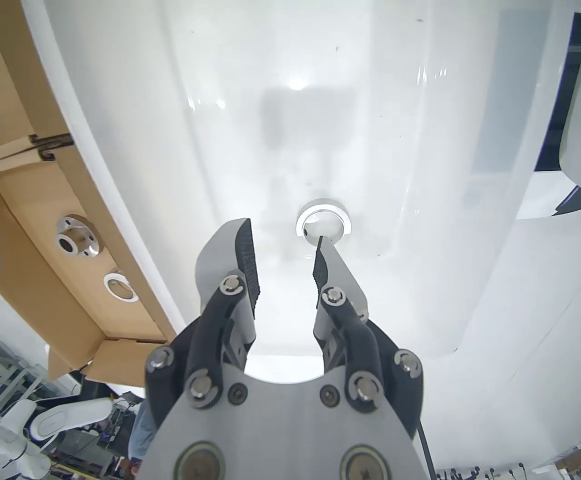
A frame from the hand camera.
Operator: Does the flanged hub at (x=77, y=236) or pixel (x=372, y=194) sit farther from the camera?
Robot: The flanged hub at (x=77, y=236).
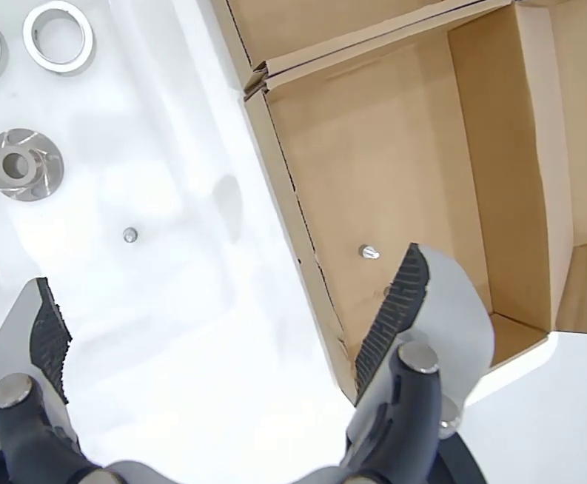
Operator: Does pixel (x=68, y=46) or the small screw at (x=369, y=250) sit farther from the camera?
Robot: The small screw at (x=369, y=250).
